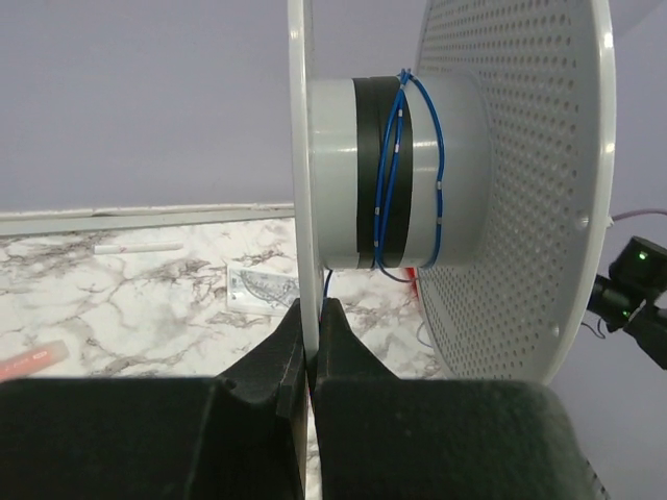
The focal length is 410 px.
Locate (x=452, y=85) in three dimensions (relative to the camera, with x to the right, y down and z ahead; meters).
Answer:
(0.044, -0.064, 0.154)

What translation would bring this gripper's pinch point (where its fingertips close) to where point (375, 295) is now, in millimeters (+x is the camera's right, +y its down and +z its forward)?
(85, 63, 680)

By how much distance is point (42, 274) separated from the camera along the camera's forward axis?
506mm

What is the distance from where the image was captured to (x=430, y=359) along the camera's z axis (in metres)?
0.827

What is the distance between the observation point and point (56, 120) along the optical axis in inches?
17.15

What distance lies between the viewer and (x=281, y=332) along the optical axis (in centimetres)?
10.7

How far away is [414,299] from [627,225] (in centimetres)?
46.5

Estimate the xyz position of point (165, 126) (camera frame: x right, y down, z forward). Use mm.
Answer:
(-216, -161, 510)

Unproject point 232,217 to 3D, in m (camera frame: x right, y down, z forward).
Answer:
(-0.185, -0.067, 0.728)

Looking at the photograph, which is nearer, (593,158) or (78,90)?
(593,158)

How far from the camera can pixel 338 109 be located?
143 mm

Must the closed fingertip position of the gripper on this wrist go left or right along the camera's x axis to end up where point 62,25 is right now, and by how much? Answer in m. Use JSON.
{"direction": "left", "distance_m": 0.236}

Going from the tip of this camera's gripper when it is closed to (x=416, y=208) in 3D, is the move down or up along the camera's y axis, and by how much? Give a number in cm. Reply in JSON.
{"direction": "up", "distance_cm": 3.6}

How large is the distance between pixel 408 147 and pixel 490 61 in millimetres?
43

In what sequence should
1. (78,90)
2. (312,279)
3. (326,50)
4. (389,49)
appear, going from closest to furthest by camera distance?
(312,279) < (78,90) < (326,50) < (389,49)

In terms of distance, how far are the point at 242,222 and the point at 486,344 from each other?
24.78 inches

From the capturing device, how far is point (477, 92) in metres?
0.153

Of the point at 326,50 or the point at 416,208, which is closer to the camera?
the point at 416,208

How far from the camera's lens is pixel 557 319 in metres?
0.112

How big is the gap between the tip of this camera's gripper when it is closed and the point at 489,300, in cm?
6.3

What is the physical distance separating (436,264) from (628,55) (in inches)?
36.33

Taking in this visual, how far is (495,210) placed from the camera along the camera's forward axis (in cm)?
14.4

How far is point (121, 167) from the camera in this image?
21.32 inches

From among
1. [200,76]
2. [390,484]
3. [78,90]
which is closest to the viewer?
[390,484]

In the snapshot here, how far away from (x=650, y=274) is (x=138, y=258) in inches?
28.26

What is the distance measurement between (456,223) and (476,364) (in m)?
0.054

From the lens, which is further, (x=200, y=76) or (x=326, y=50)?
(x=326, y=50)
